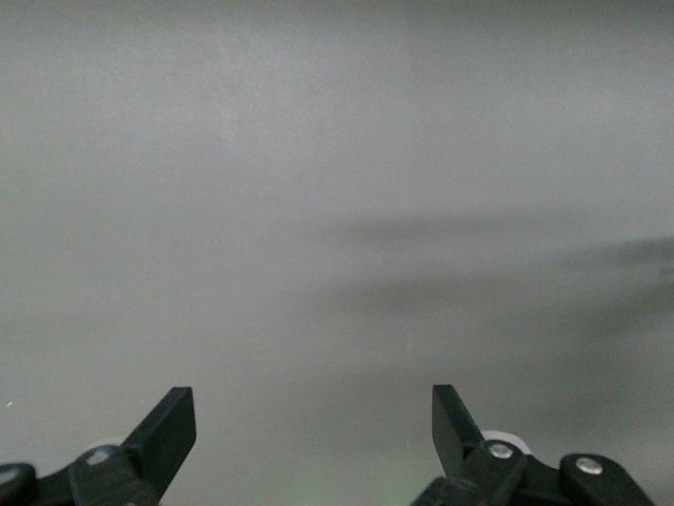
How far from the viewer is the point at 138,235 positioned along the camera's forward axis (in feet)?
1.699

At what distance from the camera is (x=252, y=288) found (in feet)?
1.775

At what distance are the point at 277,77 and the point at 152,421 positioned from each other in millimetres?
432

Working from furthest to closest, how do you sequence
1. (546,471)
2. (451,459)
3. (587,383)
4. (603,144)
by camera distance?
1. (587,383)
2. (603,144)
3. (451,459)
4. (546,471)

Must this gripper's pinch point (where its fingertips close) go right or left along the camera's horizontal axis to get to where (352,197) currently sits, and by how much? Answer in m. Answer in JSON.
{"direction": "right", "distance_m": 0.025}

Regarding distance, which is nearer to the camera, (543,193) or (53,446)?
(543,193)

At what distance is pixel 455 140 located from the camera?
0.495 m

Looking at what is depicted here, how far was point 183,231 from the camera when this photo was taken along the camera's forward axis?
51.8 cm

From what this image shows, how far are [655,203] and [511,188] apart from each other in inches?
7.56

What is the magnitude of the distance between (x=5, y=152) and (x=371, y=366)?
0.533 meters

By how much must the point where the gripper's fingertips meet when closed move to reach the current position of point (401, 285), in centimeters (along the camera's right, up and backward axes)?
(9.2, 2.6, -38.0)

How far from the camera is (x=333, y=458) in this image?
61.8cm

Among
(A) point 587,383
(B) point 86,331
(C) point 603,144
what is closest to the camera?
(C) point 603,144

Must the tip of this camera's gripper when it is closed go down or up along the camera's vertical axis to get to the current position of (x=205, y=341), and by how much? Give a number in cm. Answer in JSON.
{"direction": "down", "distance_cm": 5.3}

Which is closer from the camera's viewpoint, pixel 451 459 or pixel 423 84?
pixel 451 459

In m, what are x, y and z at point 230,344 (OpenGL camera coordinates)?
(-0.152, -0.119, -0.562)

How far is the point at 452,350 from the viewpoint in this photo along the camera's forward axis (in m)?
0.572

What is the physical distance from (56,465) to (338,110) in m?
0.661

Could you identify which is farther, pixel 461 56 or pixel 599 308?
pixel 599 308

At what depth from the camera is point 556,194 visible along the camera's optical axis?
515 millimetres

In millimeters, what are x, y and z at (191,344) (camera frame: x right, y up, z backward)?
(-206, -119, -561)

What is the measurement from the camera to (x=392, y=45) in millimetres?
464

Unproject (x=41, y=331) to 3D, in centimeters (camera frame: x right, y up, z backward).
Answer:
(-40.6, -10.1, -55.0)

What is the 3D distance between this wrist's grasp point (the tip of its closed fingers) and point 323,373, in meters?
0.426

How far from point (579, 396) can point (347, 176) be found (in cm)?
47.1

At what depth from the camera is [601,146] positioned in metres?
0.500

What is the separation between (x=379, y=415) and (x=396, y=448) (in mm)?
65
